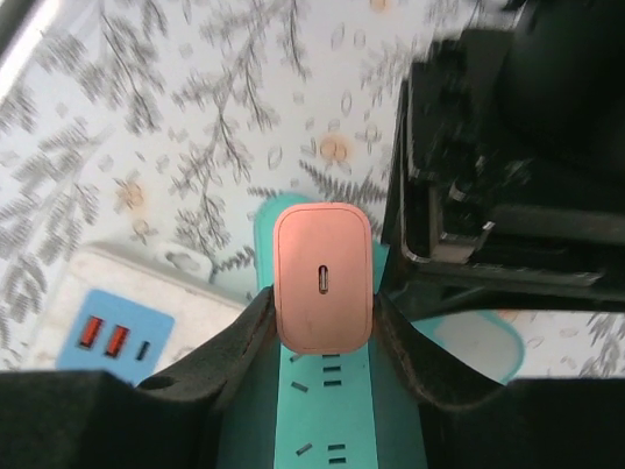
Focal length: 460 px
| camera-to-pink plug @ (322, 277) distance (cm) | 12.6 |
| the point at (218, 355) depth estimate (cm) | 8.6 |
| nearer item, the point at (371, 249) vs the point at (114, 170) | point at (371, 249) |
